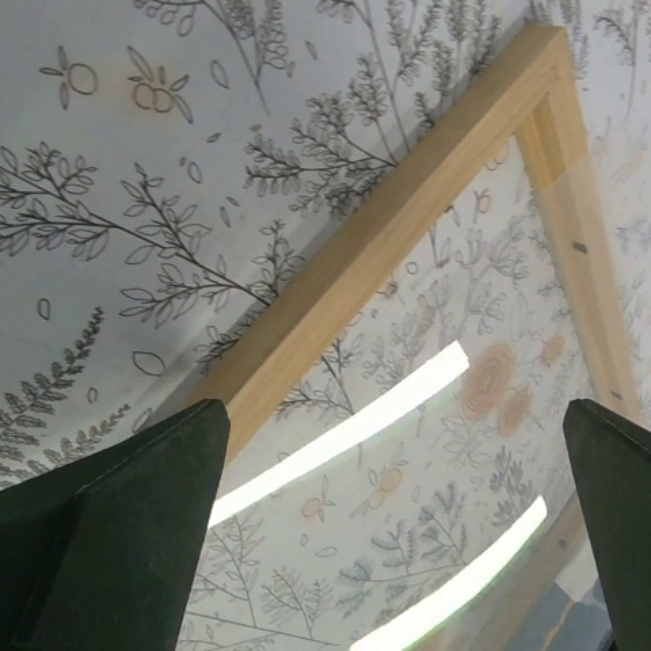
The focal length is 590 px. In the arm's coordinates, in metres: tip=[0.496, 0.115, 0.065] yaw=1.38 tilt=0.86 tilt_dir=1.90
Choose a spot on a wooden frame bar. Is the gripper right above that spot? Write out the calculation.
Wooden frame bar: pixel (521, 101)
Spot straight below the gripper: (306, 350)
Gap right in the image ≈ 0.089 m
Gap up in the image ≈ 0.064 m
Image right, in the arm's axes = (cos(yaw), sin(yaw)) = (cos(1.38), sin(1.38)) = (0.190, 0.982)
Image up, in the arm's axes = (-sin(yaw), cos(yaw)) = (-0.982, 0.190)
Move = gap right · image right + gap up · image up = 0.089 · (0.190, 0.982) + 0.064 · (-0.982, 0.190) = (-0.046, 0.100) m
New position = tip + move = (0.496, 0.115) + (-0.046, 0.100) = (0.450, 0.215) m
Length of the move = √((-0.046)² + 0.100²) = 0.110 m
Lined up (within 0.02 m)? 0.110 ≥ 0.02, so no
